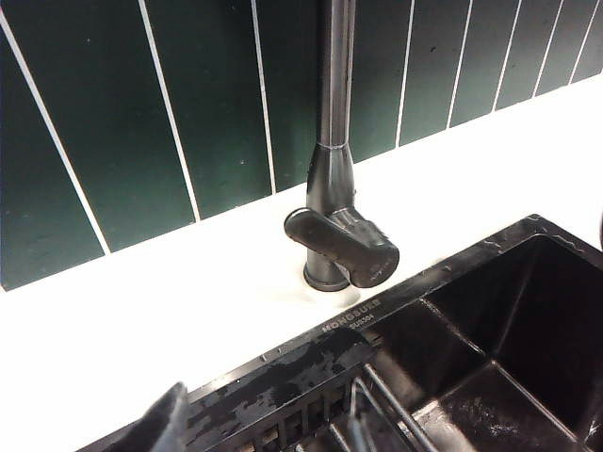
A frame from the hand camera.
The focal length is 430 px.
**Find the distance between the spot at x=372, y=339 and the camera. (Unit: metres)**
0.370

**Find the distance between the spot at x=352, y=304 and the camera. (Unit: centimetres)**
38.1

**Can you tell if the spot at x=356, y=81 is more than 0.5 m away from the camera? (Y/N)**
N

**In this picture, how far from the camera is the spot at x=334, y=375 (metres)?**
0.322

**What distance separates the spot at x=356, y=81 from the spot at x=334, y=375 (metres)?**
0.260

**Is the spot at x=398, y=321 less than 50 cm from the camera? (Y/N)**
Y

